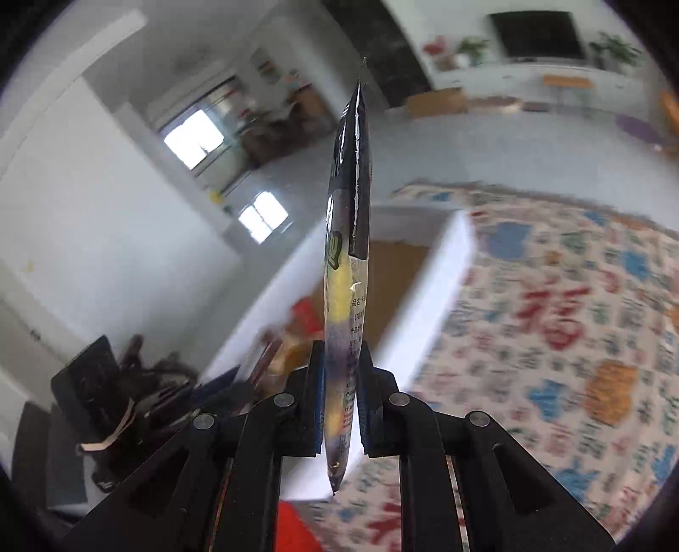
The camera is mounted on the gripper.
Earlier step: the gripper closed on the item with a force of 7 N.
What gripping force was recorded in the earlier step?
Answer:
7 N
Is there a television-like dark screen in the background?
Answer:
Yes, there is.
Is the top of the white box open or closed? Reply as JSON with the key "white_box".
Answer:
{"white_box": "open"}
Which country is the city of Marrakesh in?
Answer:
Marrakesh is in Morocco.
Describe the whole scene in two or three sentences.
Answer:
A black gripper holds a thin, shiny package seen edge-on, with black, yellow and purple parts. Behind it are a white box with some items in it and a patterned cloth or rug with red, blue and orange designs. The background is a bright room with a pale floor, a dark screen, plants and a window.
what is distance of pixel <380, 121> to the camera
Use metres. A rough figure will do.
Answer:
about 2.89 m
